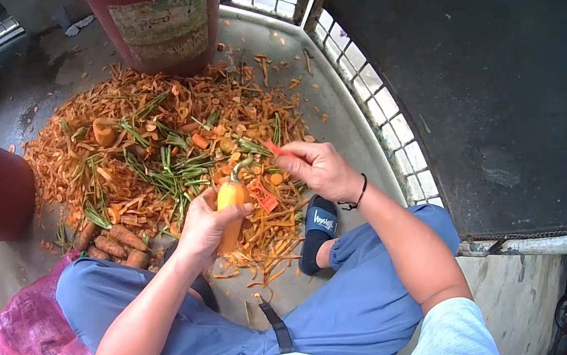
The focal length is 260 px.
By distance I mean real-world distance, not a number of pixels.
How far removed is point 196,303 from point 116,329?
220 millimetres

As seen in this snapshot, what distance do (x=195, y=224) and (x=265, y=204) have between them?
1.475 feet

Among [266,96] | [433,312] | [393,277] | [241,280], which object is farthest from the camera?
[266,96]

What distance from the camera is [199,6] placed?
0.547 meters

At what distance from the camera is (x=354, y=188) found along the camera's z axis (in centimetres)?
35.5

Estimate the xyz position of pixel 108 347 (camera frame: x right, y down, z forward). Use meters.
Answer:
(-0.231, 0.238, 0.234)

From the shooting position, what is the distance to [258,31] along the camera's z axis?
98.5 centimetres

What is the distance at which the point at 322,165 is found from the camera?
35.9cm

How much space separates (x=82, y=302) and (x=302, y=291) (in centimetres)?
67.9

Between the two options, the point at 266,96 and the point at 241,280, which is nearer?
the point at 241,280

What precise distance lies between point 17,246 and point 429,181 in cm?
175.9

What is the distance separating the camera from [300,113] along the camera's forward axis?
922 mm

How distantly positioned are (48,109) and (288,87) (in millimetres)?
1012

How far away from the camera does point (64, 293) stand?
0.266 metres

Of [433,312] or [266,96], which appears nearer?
[433,312]

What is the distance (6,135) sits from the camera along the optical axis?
620 mm

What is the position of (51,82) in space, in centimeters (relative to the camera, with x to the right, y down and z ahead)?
(-100.6, -46.4, 73.5)

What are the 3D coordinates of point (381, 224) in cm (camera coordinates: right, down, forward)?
(15.0, 6.7, 36.4)

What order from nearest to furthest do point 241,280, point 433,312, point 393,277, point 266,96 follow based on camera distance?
point 433,312 < point 393,277 < point 241,280 < point 266,96

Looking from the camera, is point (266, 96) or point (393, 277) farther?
point (266, 96)

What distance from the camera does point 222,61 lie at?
0.876 m

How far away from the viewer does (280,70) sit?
0.946 m

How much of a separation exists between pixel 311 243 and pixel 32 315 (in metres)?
0.986
